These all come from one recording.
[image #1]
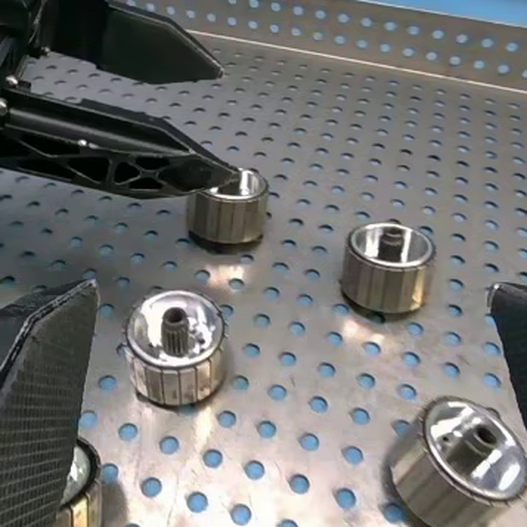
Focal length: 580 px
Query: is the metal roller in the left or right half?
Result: Right.
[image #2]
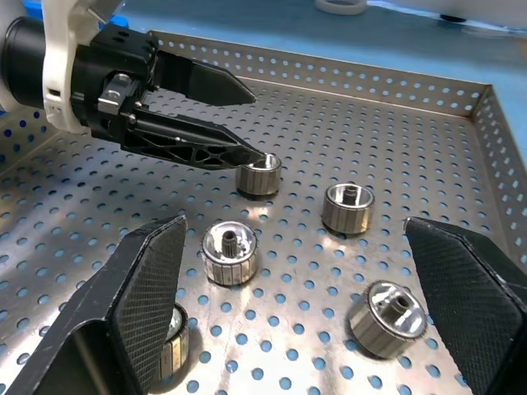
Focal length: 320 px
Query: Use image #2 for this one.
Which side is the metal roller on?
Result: Right.
